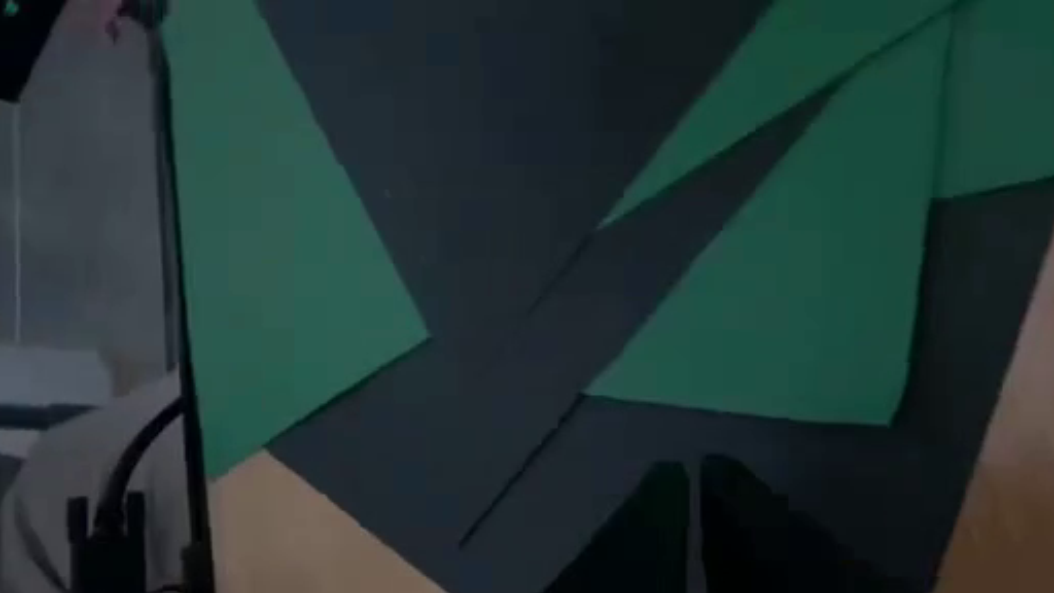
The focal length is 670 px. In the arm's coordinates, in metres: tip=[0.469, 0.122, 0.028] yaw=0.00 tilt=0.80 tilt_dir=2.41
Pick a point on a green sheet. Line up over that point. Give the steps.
Green sheet: pixel (777, 336)
Where the gripper would land: (759, 484)
Error right in the image ≈ 0.006 m
Error up in the image ≈ 0.028 m
Image right, in the arm's axes = (cos(yaw), sin(yaw)) = (cos(0.00), sin(0.00)) = (1.000, 0.000)
Image up, in the arm's axes = (-sin(yaw), cos(yaw)) = (0.000, 1.000)
Move = error right × image right + error up × image up = 0.006 × (1.000, 0.000) + 0.028 × (0.000, 1.000) = (0.006, 0.028) m
New position = tip + move = (0.469, 0.122) + (0.006, 0.028) = (0.475, 0.150) m
Length of the move = √(0.006² + 0.028²) = 0.029 m
Already lined up (within 0.02 m)? 0.029 ≥ 0.02, so no
